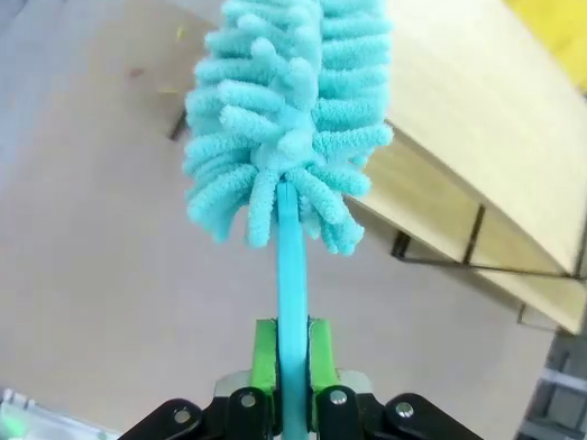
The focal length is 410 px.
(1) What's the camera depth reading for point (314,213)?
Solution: 5.2 in
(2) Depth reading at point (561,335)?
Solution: 85.1 in
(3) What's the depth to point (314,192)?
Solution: 5.0 in
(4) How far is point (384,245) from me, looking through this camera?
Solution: 26.0 in
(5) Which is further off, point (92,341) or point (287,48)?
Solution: Point (92,341)
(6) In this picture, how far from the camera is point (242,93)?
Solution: 4.5 in
